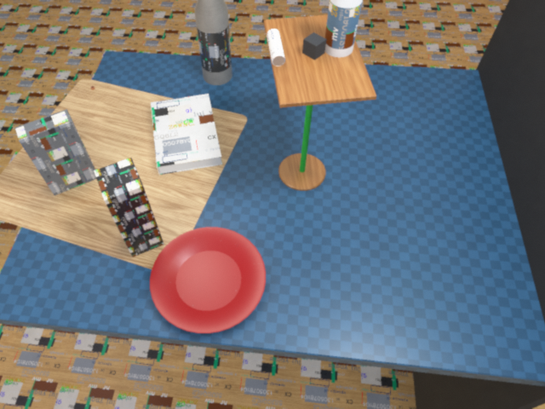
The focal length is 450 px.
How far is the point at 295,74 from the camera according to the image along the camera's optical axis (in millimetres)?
705

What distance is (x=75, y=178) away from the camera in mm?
928

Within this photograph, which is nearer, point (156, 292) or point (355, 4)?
point (355, 4)

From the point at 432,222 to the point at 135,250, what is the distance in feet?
1.916

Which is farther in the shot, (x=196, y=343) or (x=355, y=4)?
(x=196, y=343)

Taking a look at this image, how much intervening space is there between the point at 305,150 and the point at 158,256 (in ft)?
1.171

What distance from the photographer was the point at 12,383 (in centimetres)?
144.9

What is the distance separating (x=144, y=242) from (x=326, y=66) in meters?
0.452

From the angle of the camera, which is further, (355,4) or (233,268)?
(233,268)

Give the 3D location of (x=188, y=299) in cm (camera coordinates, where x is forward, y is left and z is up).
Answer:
(80.4, 15.2, -17.2)

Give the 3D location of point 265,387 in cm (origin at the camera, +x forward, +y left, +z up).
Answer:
(147.0, 2.5, -59.7)

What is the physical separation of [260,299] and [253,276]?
0.161 ft

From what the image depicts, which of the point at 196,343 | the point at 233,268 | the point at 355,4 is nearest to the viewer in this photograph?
the point at 355,4

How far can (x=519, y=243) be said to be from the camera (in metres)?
0.892

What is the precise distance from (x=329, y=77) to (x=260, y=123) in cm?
38.3

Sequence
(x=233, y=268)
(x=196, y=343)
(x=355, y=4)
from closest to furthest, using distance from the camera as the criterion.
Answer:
(x=355, y=4)
(x=196, y=343)
(x=233, y=268)

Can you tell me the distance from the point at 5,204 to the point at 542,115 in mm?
1078

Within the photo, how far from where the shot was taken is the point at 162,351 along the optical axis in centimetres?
152.6

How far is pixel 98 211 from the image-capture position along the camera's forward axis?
0.913m

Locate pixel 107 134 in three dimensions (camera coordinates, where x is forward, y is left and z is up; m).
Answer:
(1.038, 0.389, 0.166)

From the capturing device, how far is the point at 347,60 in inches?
28.58

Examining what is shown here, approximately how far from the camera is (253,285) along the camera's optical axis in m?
0.814

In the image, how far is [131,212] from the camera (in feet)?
2.464
